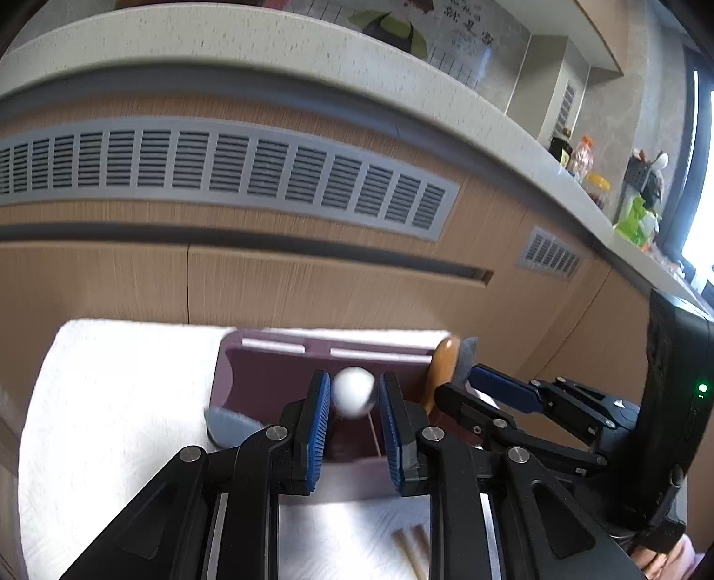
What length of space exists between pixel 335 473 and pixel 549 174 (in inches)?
17.36

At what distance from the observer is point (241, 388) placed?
0.179 meters

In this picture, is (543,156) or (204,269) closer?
(204,269)

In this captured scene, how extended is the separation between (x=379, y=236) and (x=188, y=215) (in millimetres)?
210

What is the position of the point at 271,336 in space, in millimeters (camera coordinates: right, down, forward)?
(-59, 32, 190)

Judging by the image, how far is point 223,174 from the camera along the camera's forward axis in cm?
22.8

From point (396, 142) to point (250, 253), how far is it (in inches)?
7.62

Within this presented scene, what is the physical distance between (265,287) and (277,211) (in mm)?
93

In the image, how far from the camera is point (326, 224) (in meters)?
0.297

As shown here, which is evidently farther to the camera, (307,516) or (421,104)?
(421,104)

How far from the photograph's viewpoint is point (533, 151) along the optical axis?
293 mm

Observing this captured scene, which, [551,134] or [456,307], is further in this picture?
[551,134]

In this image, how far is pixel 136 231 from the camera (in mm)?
227

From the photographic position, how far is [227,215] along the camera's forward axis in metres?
0.252

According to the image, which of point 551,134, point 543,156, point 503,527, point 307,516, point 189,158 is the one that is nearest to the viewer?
point 503,527

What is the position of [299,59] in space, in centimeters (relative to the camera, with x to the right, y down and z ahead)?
(-4.5, -18.7, 17.2)

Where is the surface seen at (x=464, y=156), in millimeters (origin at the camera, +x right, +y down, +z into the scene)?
(128, -161, 299)

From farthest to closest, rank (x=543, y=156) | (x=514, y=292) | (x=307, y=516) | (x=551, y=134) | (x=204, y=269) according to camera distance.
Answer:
(x=551, y=134) > (x=514, y=292) > (x=543, y=156) > (x=204, y=269) > (x=307, y=516)

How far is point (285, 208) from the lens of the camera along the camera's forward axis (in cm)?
27.1

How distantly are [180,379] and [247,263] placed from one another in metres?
0.141

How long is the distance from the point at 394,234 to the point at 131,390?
331 millimetres

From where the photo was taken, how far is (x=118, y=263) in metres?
0.229

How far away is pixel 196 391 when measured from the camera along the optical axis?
23.0cm
